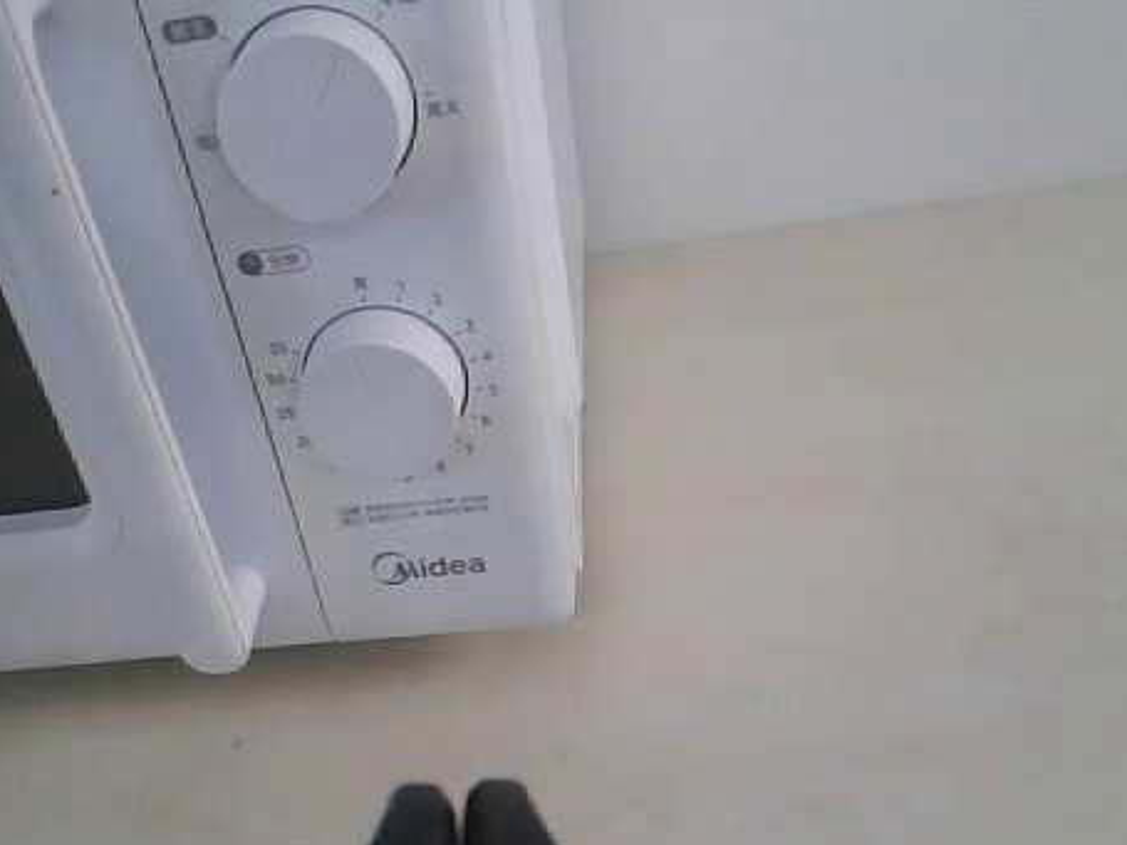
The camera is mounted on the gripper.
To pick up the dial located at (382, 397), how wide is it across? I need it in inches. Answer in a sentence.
That'd be about 1.7 inches.
